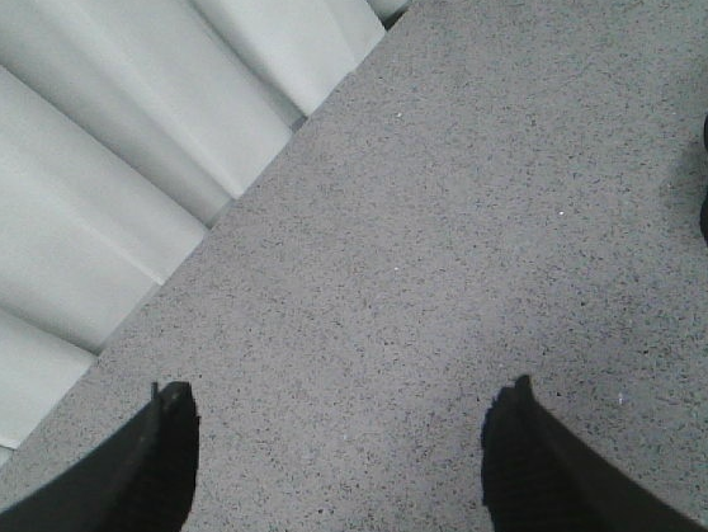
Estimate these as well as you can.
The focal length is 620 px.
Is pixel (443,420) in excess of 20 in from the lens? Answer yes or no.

No.

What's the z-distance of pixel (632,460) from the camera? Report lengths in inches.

About 15.1 in.

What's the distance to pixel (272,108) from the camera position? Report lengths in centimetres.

About 61.2 cm.

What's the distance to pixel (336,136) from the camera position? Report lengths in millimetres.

About 605 mm.

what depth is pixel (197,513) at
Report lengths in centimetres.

About 46.8 cm.

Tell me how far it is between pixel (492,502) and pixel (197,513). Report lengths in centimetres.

About 40.9 cm.

